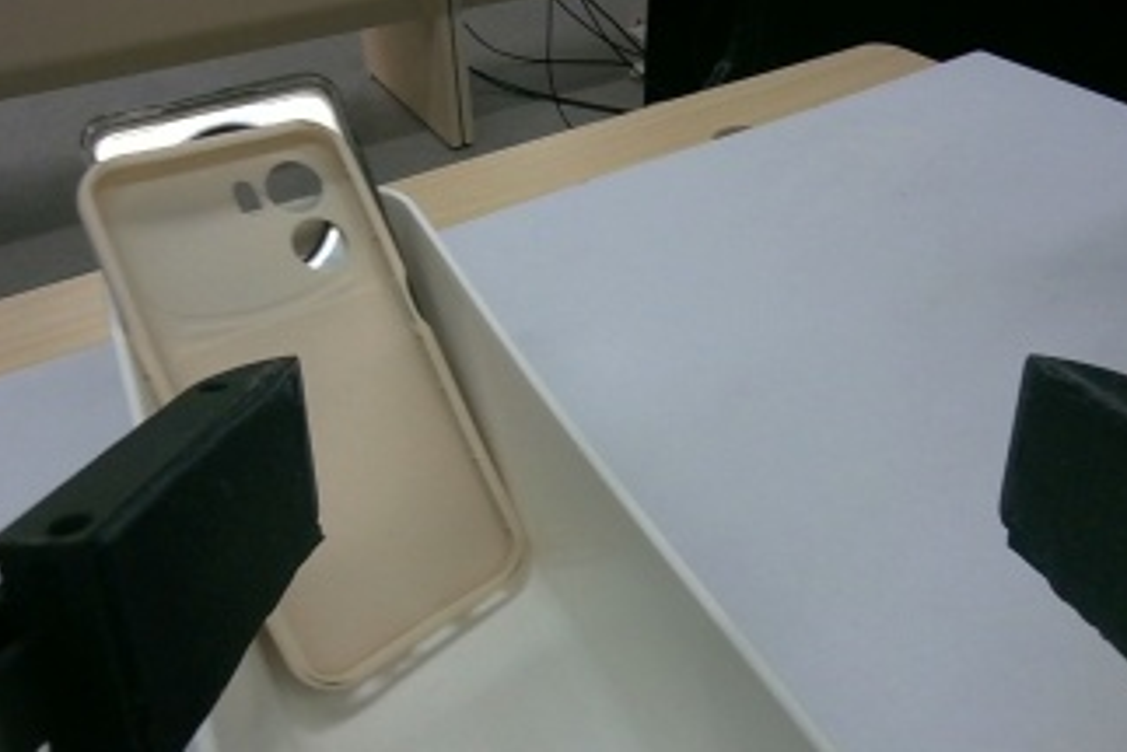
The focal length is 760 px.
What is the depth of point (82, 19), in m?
1.33
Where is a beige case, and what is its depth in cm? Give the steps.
Pixel: (215, 215)
Opposite edges: (193, 146), (416, 652)
Span in the image = √((416 - 193)² + (652 - 146)²) = 553 px
Actual span ≈ 17.4 cm
Depth = focal length · actual span / span in the image = 760 · 17.4 / 553 = 23.9 cm
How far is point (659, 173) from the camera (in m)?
0.47
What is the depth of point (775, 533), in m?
0.28
